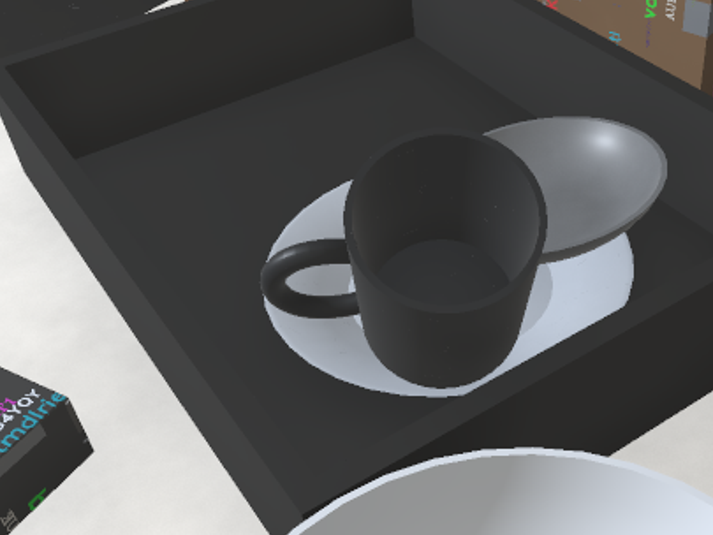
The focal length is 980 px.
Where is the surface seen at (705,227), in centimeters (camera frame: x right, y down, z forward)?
(19.4, -2.3, 53.2)

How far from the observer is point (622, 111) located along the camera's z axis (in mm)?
558

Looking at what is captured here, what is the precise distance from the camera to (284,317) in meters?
0.49

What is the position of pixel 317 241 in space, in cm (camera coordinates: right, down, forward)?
(-1.4, -0.9, 37.3)

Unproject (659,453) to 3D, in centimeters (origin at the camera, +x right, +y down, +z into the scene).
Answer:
(13.4, 8.3, 42.2)

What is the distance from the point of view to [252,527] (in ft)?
1.39

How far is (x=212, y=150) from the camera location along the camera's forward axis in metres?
0.65

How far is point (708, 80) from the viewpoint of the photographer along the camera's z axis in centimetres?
59.9

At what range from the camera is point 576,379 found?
1.240 ft

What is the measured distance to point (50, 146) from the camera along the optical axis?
0.54 metres

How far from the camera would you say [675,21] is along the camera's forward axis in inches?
22.99

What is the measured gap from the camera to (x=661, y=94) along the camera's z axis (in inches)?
20.55
